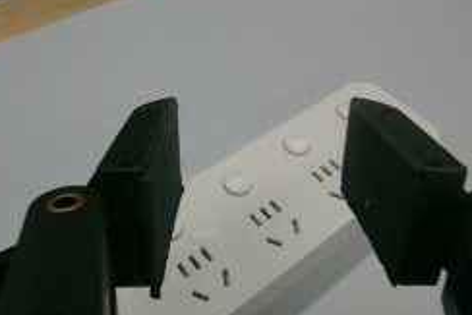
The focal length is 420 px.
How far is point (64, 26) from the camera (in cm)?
35.8
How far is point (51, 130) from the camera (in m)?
0.284
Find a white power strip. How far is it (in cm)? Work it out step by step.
Pixel: (265, 221)
Endpoints: (216, 166), (302, 275)
Size in pixels = √((302 - 216)² + (275 - 166)²) = 139 px
Physical size ≈ 7.0 cm
Distance = focal length × physical size / size in pixels = 420 × 7.0 / 139 = 21.2 cm
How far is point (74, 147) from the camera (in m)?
0.274
